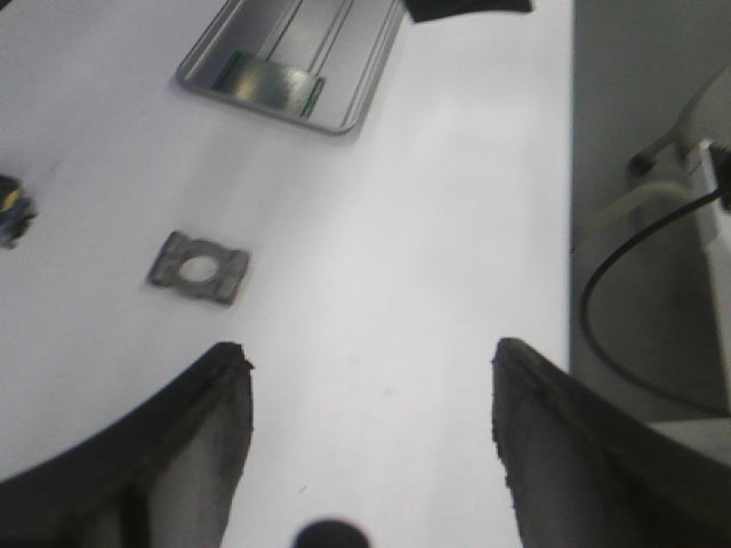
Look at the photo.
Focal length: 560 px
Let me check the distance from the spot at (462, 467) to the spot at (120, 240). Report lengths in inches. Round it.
roughly 10 in
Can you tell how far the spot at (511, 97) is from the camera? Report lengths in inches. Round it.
roughly 20 in
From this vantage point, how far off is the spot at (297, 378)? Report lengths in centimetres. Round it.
roughly 33 cm
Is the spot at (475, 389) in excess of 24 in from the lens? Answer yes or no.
no
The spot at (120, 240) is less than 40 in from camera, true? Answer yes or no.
yes
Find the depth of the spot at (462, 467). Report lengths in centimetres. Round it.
roughly 32 cm
